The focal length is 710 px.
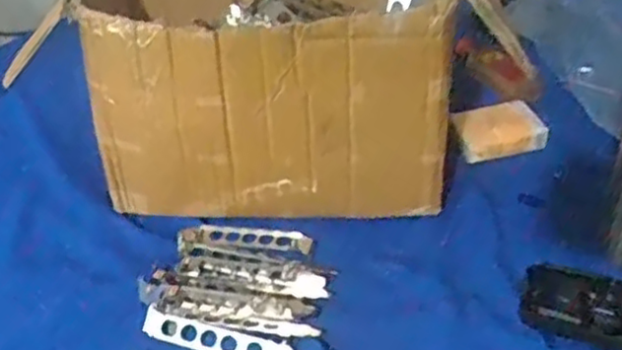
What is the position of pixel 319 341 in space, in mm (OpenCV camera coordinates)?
(6, 118, 513)

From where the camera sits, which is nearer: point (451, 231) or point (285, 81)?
point (285, 81)

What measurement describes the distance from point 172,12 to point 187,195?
8.10 inches

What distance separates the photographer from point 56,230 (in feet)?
2.020

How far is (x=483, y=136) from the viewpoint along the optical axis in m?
0.678

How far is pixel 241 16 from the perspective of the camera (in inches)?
24.66

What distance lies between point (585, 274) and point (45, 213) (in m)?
0.452

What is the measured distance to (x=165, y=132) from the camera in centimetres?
55.6

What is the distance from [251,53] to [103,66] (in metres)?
0.121

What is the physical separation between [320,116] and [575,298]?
223 millimetres

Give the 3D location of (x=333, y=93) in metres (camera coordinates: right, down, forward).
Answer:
(0.017, -0.062, 0.538)

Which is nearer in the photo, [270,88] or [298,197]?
[270,88]

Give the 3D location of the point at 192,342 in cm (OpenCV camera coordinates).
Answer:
(-8.6, 12.1, 51.3)

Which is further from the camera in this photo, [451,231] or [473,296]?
[451,231]

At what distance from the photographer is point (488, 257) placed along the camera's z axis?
58.7 cm

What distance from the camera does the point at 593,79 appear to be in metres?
0.766

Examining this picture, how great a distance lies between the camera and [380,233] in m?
0.608

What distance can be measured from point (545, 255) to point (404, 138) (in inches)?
5.60

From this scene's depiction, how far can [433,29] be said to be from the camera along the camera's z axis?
1.699 ft

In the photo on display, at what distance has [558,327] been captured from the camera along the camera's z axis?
50.1 centimetres

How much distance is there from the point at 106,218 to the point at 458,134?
1.093 feet
